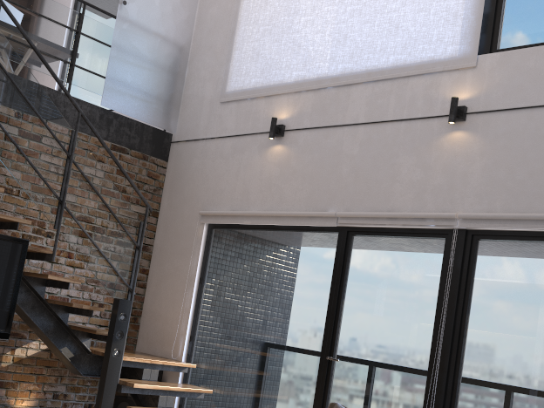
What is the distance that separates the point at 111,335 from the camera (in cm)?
600

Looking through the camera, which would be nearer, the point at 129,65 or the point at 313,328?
the point at 313,328

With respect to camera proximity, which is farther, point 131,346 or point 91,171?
point 131,346

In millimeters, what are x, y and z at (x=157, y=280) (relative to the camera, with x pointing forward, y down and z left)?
(7493, 747, 1124)

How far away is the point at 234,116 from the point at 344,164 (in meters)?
1.46

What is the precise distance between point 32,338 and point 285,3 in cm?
377

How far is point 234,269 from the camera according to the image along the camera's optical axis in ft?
22.7

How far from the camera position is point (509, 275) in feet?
17.1

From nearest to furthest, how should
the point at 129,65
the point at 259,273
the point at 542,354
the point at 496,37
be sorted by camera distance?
the point at 542,354 → the point at 496,37 → the point at 259,273 → the point at 129,65

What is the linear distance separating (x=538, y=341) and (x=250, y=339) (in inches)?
97.4

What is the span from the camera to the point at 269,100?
700 centimetres

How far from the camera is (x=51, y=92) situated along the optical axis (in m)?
6.80

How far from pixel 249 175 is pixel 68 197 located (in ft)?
5.82

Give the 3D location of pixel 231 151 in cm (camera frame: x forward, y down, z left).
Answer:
(719, -49, 38)

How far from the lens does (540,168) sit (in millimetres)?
5167

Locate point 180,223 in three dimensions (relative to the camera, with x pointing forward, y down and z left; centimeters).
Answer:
(745, 19, 88)

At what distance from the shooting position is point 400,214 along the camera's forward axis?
18.8 ft

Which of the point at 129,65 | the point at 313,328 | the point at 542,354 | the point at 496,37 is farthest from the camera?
the point at 129,65

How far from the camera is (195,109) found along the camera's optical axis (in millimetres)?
7679

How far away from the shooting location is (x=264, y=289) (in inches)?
260

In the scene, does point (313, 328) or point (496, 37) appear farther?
point (313, 328)

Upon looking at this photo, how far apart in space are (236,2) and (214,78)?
76 centimetres

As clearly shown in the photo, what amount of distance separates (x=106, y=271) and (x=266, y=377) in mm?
1589
